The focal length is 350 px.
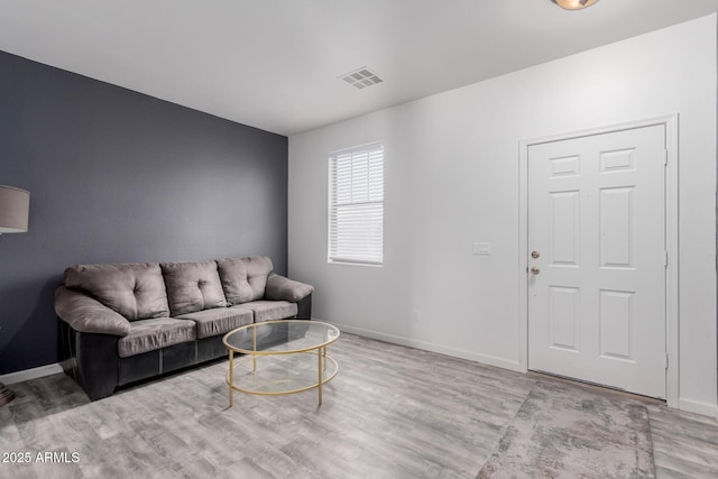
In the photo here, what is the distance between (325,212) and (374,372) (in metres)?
2.28

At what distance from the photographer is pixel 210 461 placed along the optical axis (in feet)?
5.98

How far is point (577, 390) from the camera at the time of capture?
2688 millimetres

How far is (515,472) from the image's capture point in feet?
5.73

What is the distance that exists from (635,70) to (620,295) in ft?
5.56

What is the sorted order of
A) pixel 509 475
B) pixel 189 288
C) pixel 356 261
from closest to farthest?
pixel 509 475 < pixel 189 288 < pixel 356 261

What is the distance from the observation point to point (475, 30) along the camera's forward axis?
2.49 m

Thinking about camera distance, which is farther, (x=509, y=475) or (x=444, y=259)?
(x=444, y=259)

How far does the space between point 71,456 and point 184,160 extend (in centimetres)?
295

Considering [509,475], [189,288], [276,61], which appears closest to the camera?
[509,475]

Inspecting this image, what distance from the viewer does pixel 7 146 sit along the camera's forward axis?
2793 mm

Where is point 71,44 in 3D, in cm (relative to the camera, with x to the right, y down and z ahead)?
(-222, -151, 268)

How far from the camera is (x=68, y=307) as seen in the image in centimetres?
259

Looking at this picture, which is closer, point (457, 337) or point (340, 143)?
point (457, 337)

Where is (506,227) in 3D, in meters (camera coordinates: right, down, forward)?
(1.34, -0.11, 3.16)

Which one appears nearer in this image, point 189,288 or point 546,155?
point 546,155

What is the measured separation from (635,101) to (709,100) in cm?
40

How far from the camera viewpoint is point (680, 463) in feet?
6.00

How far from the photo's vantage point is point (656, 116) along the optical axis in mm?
2510

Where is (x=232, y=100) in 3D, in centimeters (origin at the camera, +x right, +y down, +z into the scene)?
(-136, -150, 375)

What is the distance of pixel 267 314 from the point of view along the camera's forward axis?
3.61 m

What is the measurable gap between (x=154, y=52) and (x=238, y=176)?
1.82m

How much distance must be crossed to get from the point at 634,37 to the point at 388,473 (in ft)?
11.1
